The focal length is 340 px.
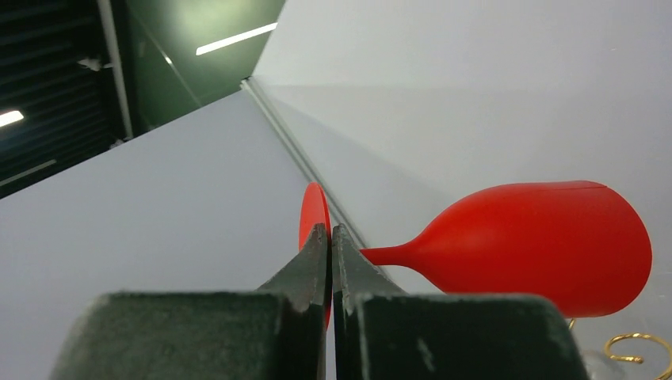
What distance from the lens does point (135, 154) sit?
2.571ft

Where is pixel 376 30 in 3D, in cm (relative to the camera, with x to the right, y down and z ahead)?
(7.1, -27.5, 58.3)

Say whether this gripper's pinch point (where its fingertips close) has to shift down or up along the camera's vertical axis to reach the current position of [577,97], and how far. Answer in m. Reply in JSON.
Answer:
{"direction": "up", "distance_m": 0.132}

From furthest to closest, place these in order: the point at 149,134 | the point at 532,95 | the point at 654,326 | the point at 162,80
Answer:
the point at 162,80
the point at 149,134
the point at 654,326
the point at 532,95

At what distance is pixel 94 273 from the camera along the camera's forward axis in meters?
0.702

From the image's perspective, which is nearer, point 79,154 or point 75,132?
point 75,132

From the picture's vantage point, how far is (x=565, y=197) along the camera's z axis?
6.59 inches

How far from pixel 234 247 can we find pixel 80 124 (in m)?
2.507

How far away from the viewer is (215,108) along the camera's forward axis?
0.889 metres

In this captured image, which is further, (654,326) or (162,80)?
(162,80)

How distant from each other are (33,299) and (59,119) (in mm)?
2291

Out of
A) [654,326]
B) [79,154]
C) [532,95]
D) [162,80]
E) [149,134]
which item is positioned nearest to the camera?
[532,95]

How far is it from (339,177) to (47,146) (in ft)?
8.912

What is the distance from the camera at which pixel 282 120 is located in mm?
939

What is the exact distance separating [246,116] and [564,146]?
2.396ft

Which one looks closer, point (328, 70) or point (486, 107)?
point (486, 107)

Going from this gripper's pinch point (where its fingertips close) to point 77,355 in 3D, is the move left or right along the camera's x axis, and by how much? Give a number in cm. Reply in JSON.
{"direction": "left", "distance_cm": 2.2}

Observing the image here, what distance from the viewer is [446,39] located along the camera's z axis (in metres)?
0.504

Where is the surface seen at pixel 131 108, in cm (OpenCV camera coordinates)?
(-166.3, -67.4, 278.2)

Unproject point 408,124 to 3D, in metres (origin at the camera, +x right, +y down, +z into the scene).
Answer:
(0.137, -0.123, 0.635)

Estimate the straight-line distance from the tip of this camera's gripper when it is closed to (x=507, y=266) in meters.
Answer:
0.080

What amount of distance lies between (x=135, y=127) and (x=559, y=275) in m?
3.396

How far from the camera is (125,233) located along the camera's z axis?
741 mm

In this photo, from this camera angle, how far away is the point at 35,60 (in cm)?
184.5

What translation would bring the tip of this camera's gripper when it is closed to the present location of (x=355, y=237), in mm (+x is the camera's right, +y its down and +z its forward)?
(60, 114, 810)

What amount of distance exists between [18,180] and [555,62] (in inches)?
137.84

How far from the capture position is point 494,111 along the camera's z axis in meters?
0.504
